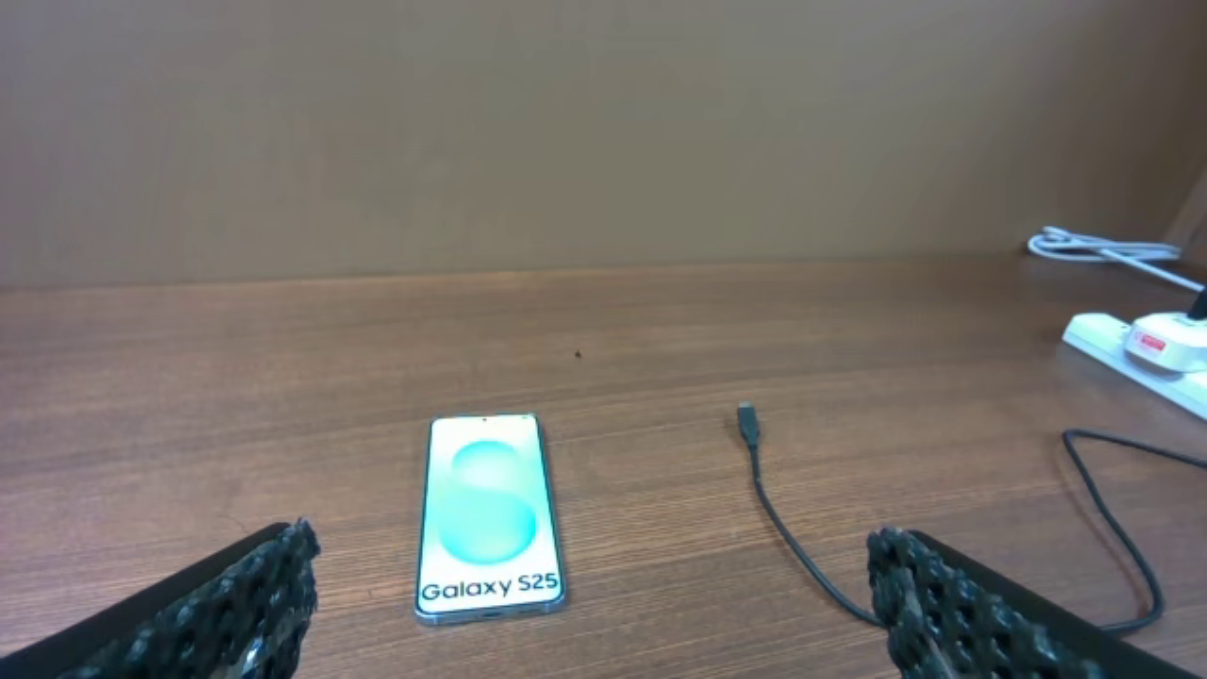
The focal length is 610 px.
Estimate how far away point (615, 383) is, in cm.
46.0
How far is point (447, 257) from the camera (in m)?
0.61
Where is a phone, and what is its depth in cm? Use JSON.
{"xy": [487, 576], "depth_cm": 29.2}
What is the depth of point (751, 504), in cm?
35.9
